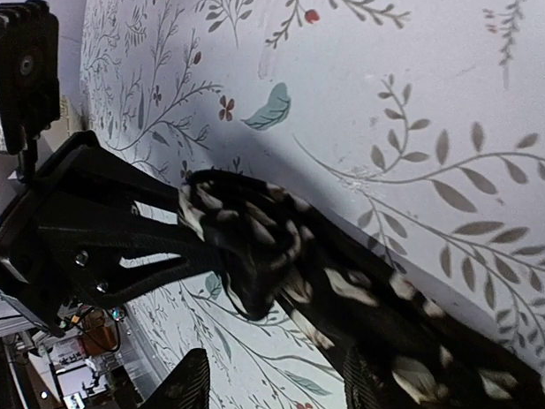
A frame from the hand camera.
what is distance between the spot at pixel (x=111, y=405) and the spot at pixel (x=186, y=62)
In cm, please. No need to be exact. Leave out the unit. 311
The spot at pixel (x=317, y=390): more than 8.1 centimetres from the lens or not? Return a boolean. true
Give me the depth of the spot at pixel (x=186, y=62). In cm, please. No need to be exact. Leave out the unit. 15
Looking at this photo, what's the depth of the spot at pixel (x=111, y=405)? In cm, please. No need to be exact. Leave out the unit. 209
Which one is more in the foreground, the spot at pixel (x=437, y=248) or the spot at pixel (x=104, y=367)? spot at pixel (x=437, y=248)
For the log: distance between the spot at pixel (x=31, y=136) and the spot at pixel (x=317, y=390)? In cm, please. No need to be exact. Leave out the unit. 16
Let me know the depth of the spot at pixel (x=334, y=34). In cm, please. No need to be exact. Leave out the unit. 8
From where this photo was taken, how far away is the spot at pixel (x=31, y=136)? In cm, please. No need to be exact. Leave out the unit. 9
